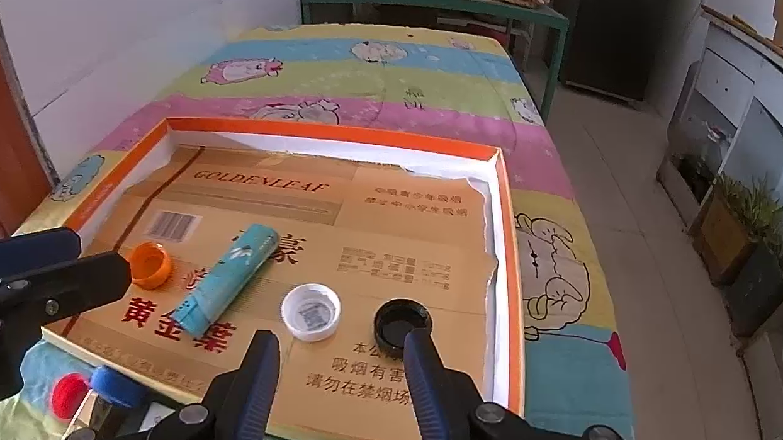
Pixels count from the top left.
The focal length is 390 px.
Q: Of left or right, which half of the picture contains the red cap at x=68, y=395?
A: left
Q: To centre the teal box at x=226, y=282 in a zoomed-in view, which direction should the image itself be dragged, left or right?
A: right
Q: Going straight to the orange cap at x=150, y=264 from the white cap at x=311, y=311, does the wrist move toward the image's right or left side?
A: left
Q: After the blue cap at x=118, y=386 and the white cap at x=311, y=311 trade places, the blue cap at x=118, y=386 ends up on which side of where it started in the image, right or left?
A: right
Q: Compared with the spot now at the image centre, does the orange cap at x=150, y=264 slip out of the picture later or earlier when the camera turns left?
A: later
